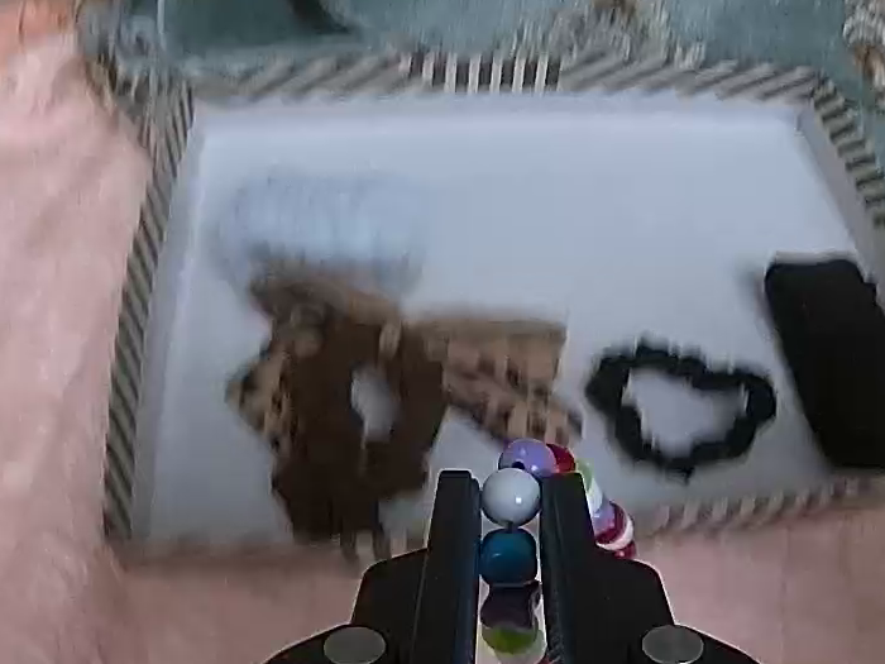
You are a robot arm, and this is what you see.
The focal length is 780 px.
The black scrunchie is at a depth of 305 mm.
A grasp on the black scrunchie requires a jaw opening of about 69 mm.
